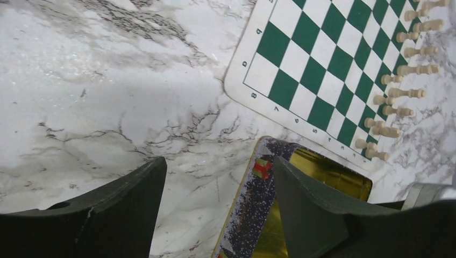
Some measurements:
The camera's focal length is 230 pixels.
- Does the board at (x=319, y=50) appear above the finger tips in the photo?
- Yes.
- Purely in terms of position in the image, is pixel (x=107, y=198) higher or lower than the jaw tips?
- Pixel (x=107, y=198) is lower in the image.
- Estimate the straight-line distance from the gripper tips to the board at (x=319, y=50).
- I'd put it at 0.224 metres.
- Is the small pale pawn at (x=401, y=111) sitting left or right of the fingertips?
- That's right.
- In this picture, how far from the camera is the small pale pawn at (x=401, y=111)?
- The depth is 0.367 metres.
